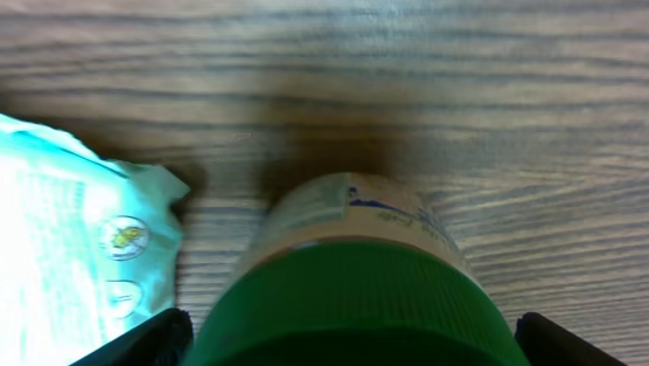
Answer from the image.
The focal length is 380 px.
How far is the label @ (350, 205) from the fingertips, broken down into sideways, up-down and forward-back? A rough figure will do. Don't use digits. Left by zero centimetres, then up by three centimetres, then forward by one centimetre.
